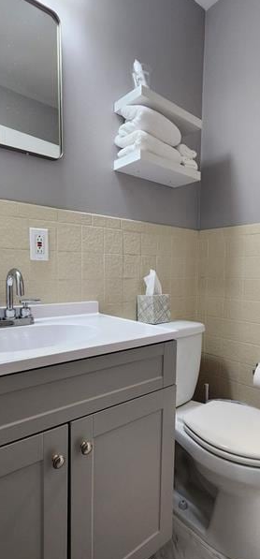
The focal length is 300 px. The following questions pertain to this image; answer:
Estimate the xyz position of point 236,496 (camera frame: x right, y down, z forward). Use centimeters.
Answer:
(37, 77, 103)

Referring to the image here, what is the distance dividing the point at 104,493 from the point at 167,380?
33 cm

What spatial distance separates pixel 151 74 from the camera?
146cm

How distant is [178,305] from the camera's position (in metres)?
1.62

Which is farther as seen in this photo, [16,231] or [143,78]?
[143,78]

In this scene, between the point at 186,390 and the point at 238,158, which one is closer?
the point at 186,390

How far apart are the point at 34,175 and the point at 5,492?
926mm

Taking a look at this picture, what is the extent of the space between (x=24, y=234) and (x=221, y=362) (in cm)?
117

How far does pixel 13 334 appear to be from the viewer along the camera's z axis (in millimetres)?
908

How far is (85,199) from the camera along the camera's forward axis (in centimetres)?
121

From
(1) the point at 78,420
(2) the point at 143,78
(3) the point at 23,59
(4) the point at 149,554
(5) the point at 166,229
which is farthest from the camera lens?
(5) the point at 166,229

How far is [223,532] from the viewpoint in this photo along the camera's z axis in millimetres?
1033

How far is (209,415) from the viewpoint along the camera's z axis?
3.63 feet

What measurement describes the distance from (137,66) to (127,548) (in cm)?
167

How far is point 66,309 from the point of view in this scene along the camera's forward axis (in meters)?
1.12

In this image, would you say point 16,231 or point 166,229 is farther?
point 166,229

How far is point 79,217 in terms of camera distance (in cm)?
118

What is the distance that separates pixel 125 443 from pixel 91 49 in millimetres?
1419

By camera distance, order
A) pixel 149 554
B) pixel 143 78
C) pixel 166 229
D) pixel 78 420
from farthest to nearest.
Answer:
pixel 166 229 > pixel 143 78 > pixel 149 554 > pixel 78 420

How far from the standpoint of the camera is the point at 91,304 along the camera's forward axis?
1201 millimetres

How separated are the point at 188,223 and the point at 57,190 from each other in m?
0.81

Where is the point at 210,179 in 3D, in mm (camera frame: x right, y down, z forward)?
(443, -545, 1689)

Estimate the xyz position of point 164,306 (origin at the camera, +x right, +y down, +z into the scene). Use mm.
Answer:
(152, 124, 1345)
